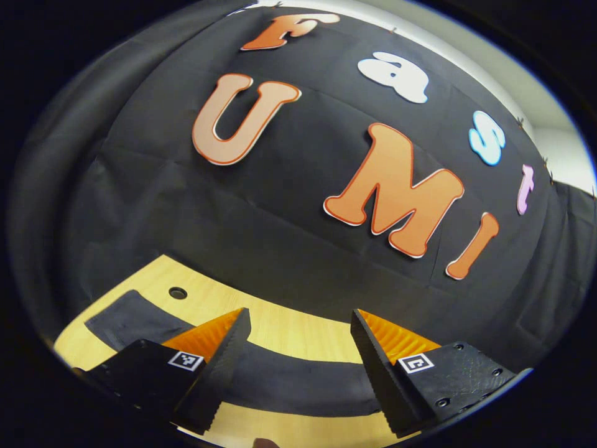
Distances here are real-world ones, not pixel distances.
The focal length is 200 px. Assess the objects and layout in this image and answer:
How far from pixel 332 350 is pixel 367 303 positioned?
0.761ft

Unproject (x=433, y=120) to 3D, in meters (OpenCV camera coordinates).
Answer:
(0.392, -0.348, 0.405)

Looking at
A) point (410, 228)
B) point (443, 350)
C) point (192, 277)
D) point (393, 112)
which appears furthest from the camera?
point (192, 277)

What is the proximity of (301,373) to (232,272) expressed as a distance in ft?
1.445

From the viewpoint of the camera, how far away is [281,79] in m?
0.407

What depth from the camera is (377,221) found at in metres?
0.526

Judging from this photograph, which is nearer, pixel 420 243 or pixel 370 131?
pixel 370 131

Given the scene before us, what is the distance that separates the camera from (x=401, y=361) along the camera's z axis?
6.1 centimetres

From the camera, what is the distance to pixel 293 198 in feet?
1.737

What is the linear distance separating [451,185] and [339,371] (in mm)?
713

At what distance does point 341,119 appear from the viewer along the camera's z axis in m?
0.434

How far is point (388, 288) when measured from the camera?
23.67 inches

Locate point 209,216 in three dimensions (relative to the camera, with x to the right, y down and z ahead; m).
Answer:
(-0.284, -0.027, 0.593)

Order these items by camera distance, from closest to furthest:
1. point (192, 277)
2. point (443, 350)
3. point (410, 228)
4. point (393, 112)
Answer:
point (443, 350)
point (393, 112)
point (410, 228)
point (192, 277)

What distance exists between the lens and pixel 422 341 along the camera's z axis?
0.257 ft

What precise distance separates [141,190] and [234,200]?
0.384 meters

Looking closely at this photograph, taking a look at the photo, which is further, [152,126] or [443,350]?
[152,126]

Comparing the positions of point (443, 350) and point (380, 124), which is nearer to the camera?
point (443, 350)

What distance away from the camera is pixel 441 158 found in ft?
1.431

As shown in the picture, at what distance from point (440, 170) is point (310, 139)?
15.33 inches

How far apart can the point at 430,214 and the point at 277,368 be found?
643mm

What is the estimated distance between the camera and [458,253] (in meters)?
0.546

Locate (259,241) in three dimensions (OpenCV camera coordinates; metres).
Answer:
(-0.122, 0.062, 0.600)
